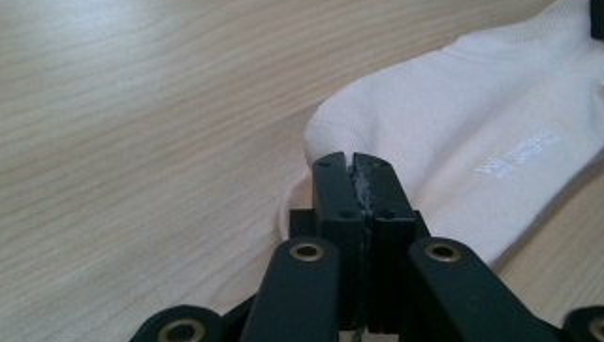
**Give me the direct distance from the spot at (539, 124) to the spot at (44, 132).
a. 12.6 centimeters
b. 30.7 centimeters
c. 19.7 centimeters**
c

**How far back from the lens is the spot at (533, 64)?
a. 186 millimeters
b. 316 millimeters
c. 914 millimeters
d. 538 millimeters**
a

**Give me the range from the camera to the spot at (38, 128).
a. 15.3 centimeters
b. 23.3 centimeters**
a

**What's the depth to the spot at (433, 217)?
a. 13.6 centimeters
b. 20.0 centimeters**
a

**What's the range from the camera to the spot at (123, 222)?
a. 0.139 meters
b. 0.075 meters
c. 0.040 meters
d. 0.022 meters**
a

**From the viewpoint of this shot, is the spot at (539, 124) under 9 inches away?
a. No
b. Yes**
b

